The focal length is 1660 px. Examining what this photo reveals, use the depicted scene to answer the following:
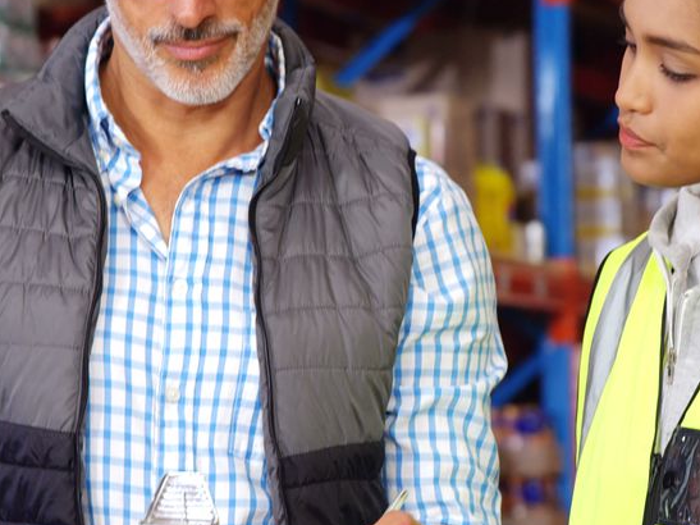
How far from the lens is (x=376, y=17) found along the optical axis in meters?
5.50

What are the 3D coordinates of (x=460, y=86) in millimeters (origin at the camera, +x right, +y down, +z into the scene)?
(324, -517, 4875)

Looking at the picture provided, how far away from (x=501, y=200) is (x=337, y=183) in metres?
2.37

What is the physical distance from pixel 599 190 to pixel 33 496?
3.20 m

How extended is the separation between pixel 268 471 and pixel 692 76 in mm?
617

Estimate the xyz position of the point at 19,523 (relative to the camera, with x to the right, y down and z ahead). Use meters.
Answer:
(-0.34, 0.27, 1.75)

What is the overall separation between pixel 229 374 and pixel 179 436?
85 millimetres

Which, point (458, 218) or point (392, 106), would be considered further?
point (392, 106)

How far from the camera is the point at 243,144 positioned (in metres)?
1.90

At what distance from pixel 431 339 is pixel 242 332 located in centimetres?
22

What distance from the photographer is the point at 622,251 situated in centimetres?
203

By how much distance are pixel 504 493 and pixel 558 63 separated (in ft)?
3.78

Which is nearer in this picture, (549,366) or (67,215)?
(67,215)

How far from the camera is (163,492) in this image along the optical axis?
4.52ft

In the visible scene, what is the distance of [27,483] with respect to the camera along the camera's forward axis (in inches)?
68.1

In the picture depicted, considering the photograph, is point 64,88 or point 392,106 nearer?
point 64,88

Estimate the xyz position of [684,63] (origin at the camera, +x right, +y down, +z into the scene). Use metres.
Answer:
(0.36, -0.21, 1.76)

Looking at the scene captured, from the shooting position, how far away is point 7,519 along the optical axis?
5.76 feet

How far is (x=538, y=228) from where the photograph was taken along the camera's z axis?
4328 mm

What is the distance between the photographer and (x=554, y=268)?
170 inches

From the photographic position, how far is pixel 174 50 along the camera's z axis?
1.81m
